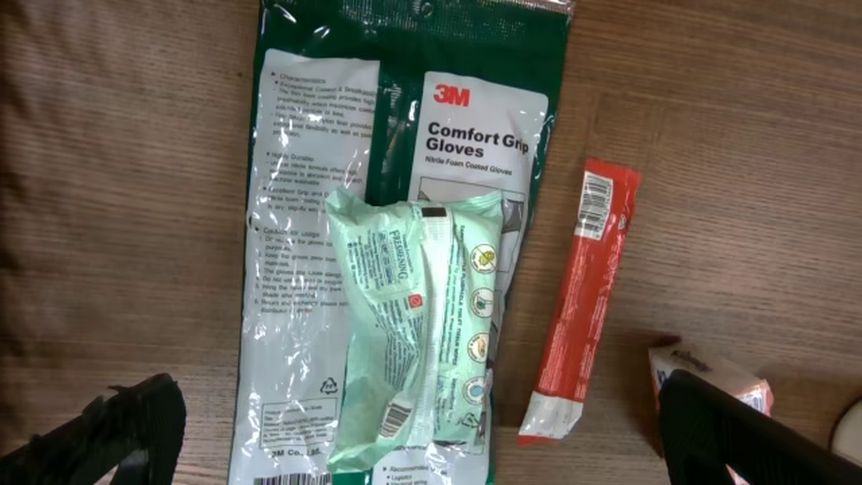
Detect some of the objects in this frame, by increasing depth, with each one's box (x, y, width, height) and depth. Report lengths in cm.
1. green wet wipes pack: [327, 190, 175, 282]; 17.9 cm
2. green glove package: [229, 0, 345, 485]; 19.7 cm
3. red stick packet: [517, 159, 124, 286]; 22.1 cm

